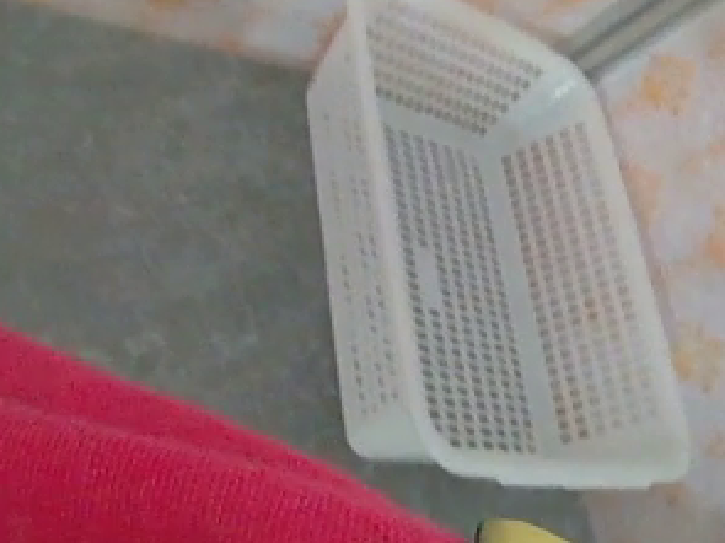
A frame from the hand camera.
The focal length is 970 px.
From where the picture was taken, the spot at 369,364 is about 571 mm away.
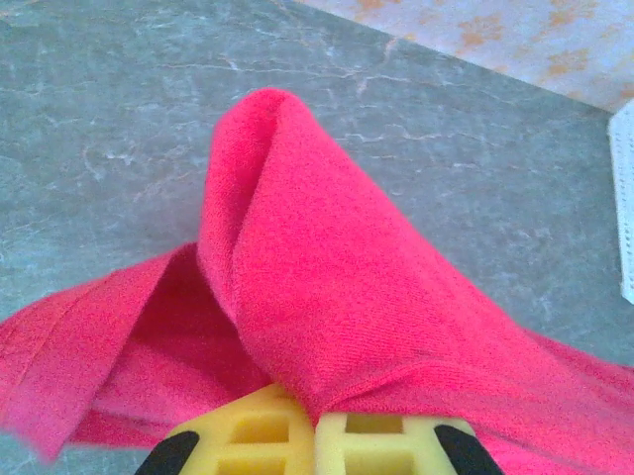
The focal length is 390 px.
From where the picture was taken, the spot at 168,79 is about 343 mm away.
